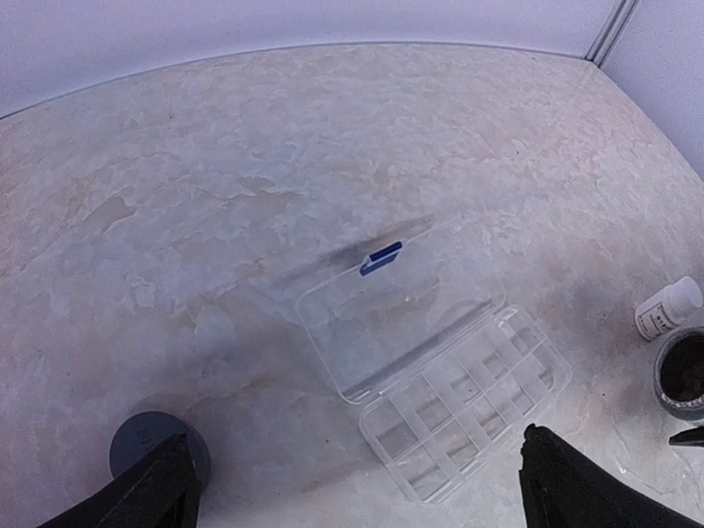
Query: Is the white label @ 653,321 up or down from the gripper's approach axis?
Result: down
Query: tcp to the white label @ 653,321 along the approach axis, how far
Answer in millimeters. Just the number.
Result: 138
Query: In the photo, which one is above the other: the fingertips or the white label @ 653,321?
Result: the white label @ 653,321
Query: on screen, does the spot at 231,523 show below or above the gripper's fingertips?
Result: below
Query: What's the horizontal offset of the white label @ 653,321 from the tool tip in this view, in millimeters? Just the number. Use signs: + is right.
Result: 243
